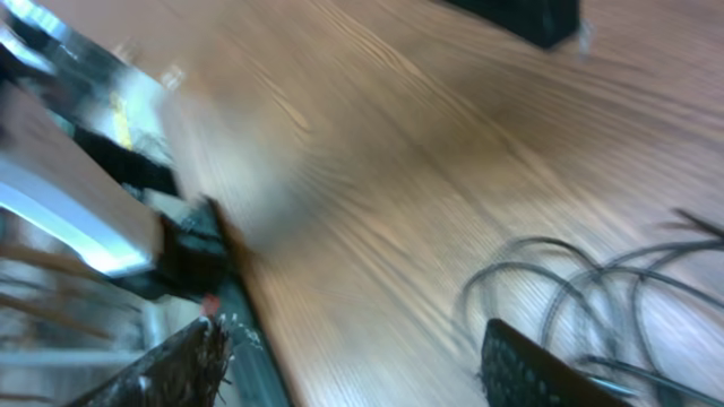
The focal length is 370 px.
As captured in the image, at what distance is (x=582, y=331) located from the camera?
295 millimetres

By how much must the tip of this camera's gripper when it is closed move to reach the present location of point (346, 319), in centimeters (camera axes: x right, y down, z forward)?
(-1.3, 9.6, 31.4)

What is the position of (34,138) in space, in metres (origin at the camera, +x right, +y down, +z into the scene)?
(-0.222, -0.043, 0.248)

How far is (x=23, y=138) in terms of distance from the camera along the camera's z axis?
24.1cm

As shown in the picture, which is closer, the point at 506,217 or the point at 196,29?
the point at 506,217

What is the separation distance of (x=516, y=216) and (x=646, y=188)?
0.344 feet

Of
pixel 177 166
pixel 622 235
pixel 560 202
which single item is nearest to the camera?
pixel 622 235

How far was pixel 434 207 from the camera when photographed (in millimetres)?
399

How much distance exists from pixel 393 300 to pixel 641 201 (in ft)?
0.790

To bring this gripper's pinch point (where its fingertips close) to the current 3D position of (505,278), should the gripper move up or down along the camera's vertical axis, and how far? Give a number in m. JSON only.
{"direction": "down", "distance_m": 0.037}

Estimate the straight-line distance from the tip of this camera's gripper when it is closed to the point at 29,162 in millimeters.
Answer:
283

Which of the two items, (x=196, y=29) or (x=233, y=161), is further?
(x=196, y=29)

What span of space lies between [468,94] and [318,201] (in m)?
0.229

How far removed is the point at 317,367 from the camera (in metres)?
0.406

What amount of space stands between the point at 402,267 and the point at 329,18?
0.449 meters

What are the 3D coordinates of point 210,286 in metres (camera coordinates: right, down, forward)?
(-0.196, 0.113, 0.486)

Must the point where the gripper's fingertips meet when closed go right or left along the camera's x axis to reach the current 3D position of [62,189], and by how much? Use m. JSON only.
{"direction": "left", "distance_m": 0.228}

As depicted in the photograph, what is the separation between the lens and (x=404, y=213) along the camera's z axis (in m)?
0.416

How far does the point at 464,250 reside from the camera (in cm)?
36.7

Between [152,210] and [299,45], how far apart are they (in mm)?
391

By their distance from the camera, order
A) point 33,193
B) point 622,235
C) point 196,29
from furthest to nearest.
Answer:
point 196,29 → point 622,235 → point 33,193

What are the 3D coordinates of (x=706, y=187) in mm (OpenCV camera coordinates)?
(273, -11, 286)

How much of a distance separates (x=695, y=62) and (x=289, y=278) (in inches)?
18.39

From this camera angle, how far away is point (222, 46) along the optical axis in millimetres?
776

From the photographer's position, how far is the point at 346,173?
0.479 metres

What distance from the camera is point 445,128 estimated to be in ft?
1.398

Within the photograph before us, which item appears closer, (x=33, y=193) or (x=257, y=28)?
(x=33, y=193)
